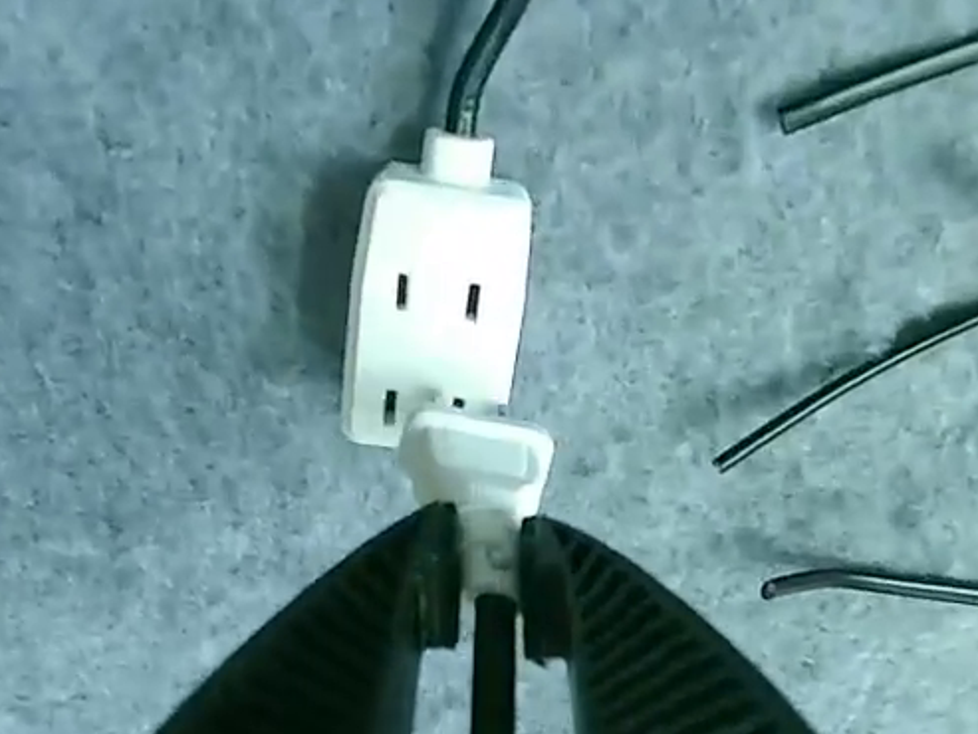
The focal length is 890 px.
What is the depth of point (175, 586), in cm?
19.4
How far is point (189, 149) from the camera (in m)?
0.16
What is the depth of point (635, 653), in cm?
9.9
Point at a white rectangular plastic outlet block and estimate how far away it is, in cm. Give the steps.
Pixel: (443, 246)
Opposite edges: (350, 299), (522, 314)
Span in pixels = √((522 - 350)² + (314 - 299)²) = 173 px
True span ≈ 2.9 cm
Depth = focal length · true span / span in pixels = 890 · 2.9 / 173 = 14.9 cm
